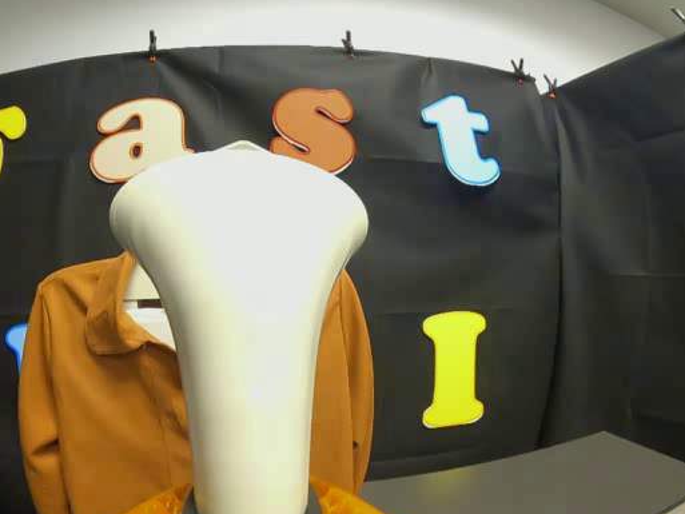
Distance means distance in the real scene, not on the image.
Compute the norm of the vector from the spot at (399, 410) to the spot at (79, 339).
72.8cm

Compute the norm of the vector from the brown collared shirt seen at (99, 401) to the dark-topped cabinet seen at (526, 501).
56.7cm

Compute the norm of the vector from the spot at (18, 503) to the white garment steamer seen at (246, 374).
103.3cm

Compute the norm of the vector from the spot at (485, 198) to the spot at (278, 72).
59.7cm

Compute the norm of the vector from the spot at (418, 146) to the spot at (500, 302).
46.2cm

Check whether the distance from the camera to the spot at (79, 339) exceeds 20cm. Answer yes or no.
Yes

